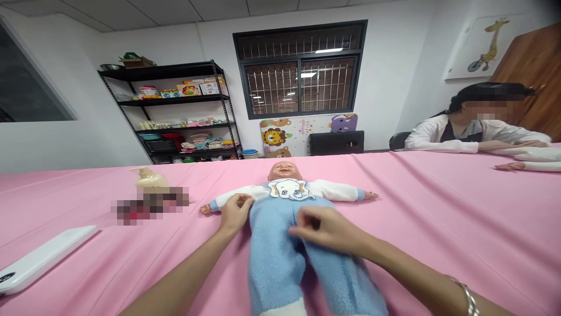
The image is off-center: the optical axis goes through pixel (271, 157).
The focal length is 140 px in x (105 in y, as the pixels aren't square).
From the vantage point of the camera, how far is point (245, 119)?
223.5 cm

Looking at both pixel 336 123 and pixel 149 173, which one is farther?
pixel 336 123

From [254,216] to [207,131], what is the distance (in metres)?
2.398

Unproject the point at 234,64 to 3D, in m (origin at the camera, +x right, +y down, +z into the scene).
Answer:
(-0.498, -1.659, 1.885)

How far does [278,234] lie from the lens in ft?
0.787

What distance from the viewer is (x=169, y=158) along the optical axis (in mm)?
2651

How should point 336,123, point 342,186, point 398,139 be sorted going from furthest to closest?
point 336,123 → point 398,139 → point 342,186

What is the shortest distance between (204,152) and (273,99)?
1.702 meters

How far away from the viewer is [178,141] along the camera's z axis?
7.962 feet

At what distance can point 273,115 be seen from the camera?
88.80 inches

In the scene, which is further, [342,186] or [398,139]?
[398,139]

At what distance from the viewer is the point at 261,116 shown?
2.205 m

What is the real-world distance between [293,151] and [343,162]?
172.8 cm

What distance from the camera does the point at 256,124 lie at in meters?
2.206

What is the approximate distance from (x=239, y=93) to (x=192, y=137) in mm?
1258

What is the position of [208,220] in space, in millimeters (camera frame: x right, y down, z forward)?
(-170, 227, 379)

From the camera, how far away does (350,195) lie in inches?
15.26

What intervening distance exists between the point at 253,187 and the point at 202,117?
2.270 m

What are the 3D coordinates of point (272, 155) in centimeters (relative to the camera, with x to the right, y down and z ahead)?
(2.4, -4.4, 241.5)

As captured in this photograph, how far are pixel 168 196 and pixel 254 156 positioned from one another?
6.422ft

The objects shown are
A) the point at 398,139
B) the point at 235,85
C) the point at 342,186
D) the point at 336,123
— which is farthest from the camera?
the point at 336,123

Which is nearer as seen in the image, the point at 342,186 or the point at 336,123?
the point at 342,186

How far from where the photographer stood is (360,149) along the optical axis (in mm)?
2523
